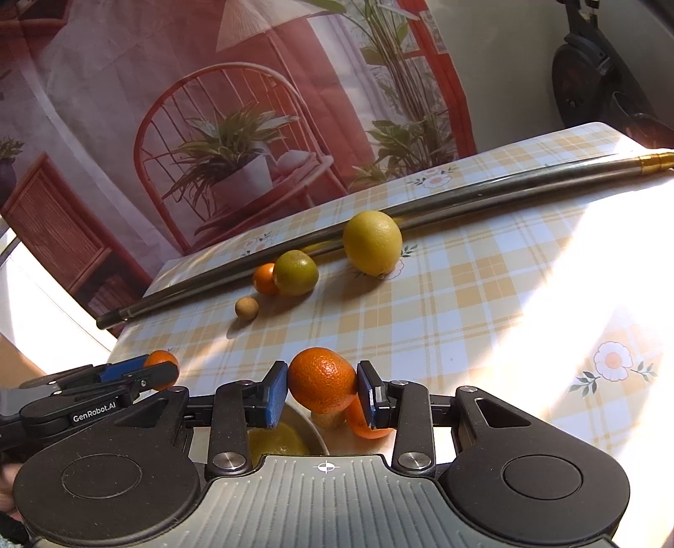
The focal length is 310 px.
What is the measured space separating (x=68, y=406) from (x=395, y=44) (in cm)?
92.8

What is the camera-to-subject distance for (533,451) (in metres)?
0.052

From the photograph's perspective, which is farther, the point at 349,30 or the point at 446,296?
the point at 349,30

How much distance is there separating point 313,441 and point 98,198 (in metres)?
0.676

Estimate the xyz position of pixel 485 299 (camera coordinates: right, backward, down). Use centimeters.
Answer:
(12.7, -22.3, 0.3)

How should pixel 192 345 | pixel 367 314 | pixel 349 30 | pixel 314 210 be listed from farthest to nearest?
pixel 349 30
pixel 314 210
pixel 192 345
pixel 367 314

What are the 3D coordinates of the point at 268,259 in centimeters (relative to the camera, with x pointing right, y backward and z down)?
(-6.6, -37.6, -4.3)

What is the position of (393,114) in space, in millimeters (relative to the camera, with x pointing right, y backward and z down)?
(186, -719, -476)

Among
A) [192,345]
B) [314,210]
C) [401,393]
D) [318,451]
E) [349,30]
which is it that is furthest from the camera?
[349,30]

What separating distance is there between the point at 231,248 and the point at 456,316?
1.313 feet

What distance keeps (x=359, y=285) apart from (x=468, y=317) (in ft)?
0.375

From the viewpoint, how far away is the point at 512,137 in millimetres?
1050

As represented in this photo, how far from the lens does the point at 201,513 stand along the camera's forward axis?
1.66 inches

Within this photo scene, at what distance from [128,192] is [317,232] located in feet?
1.640

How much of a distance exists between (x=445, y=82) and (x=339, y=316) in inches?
32.47

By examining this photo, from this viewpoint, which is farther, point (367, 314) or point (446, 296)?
point (367, 314)

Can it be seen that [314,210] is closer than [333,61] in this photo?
Yes

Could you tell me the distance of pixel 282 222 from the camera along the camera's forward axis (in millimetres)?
493

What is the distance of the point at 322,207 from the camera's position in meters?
0.467

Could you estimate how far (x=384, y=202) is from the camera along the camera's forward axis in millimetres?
391

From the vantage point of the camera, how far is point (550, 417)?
0.464ft

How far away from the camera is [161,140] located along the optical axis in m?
0.545

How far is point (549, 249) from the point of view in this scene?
218mm
